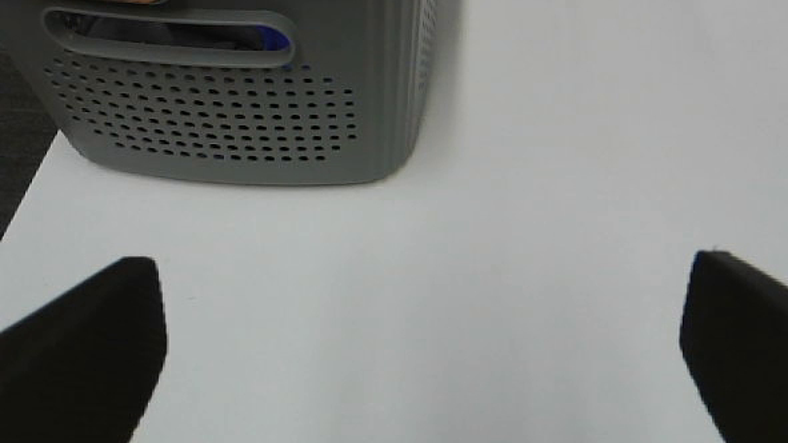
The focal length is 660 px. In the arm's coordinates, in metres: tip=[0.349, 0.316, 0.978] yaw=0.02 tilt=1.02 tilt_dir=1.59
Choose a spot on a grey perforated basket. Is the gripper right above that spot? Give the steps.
Grey perforated basket: at (239, 104)
Where the gripper would land: below the picture
Error right in the picture ≈ -0.096 m
Error up in the picture ≈ 0.185 m
Picture right, in the arm's axes = (cos(yaw), sin(yaw)) = (cos(0.02), sin(0.02)) = (1.000, 0.020)
Picture up, in the arm's axes = (-sin(yaw), cos(yaw)) = (-0.020, 1.000)
Move = error right × picture right + error up × picture up = -0.096 × (1.000, 0.020) + 0.185 × (-0.020, 1.000) = (-0.100, 0.183) m
New position = tip + move = (0.349, 0.316) + (-0.100, 0.183) = (0.249, 0.499) m
Distance to move = √((-0.100)² + 0.183²) = 0.209 m
Lined up (within 0.02 m)? 0.209 ≥ 0.02, so no
